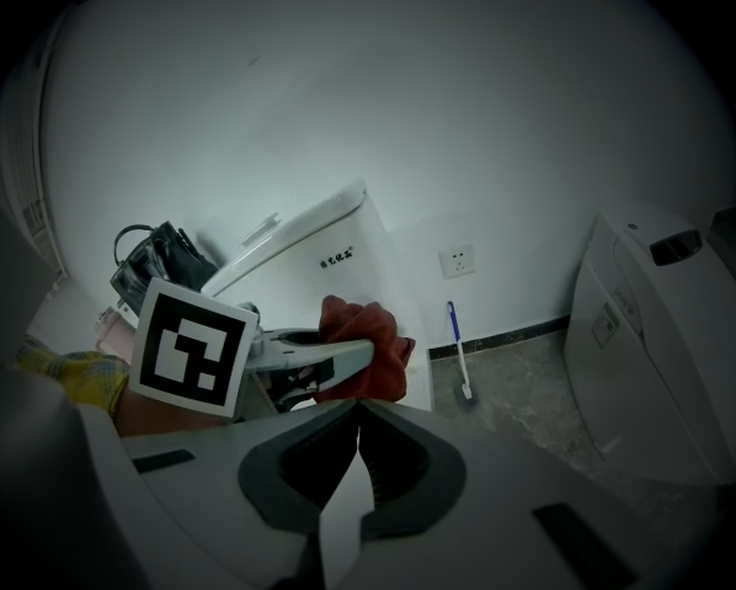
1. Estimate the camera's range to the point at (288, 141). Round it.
29 centimeters
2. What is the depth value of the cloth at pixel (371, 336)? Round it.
19 centimeters
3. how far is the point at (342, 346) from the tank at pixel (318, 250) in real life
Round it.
12 centimeters
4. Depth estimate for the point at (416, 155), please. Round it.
30 centimeters
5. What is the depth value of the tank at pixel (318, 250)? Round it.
22 centimeters
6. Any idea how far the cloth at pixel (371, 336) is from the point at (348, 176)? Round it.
32 centimeters
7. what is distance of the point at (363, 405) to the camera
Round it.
9 centimeters
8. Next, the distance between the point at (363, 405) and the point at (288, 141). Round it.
45 centimeters
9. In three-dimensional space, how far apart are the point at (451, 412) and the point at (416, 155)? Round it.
74 centimeters
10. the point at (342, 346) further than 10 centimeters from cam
yes
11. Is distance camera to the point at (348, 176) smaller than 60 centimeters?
yes
